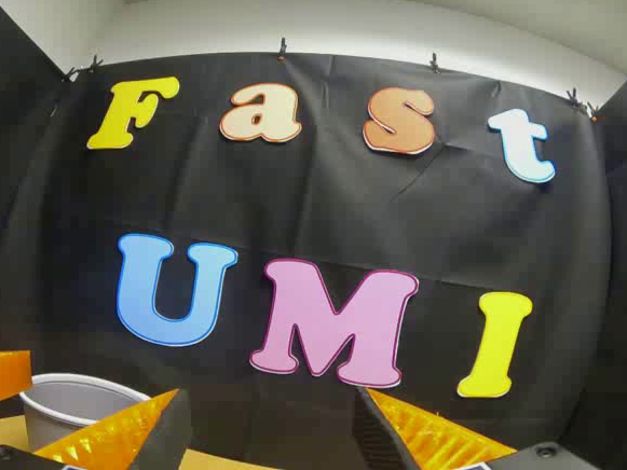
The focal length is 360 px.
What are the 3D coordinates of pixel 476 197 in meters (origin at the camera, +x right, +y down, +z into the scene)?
(0.411, -0.106, 0.793)

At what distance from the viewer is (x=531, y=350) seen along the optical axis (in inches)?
26.25

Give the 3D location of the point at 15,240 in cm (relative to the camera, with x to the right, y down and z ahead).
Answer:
(-90.9, 1.2, 77.0)

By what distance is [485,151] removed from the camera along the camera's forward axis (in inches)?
33.17

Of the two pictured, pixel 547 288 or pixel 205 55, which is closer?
pixel 547 288

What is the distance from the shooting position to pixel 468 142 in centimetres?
85.3

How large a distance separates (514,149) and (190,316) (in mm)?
998

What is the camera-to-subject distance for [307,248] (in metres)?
0.766

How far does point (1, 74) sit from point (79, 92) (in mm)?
360

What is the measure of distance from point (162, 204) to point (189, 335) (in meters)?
0.381

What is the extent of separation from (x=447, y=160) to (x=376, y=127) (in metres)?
0.212

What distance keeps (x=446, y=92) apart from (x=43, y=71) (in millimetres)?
1440

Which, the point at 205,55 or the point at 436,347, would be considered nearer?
the point at 436,347

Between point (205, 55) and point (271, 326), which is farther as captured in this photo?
point (205, 55)

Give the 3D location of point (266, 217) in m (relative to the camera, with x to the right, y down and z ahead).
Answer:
(-0.110, -0.047, 0.798)

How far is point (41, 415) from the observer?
0.265 m

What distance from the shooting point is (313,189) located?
2.673ft

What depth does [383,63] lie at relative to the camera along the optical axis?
990mm

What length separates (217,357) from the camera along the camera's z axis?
0.702 m

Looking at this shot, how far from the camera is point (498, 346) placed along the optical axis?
26.61 inches

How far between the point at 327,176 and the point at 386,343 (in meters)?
0.457
